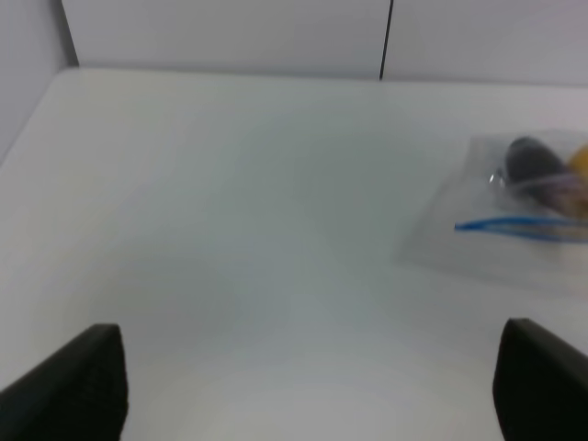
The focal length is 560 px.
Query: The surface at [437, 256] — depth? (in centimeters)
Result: 49.6 cm
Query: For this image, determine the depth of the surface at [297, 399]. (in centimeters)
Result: 39.7 cm
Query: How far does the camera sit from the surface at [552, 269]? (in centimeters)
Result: 48.7 cm
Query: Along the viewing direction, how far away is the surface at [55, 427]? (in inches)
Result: 3.4 in
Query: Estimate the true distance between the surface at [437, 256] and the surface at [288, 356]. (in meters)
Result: 0.167 m
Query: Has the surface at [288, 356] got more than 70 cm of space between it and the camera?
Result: No
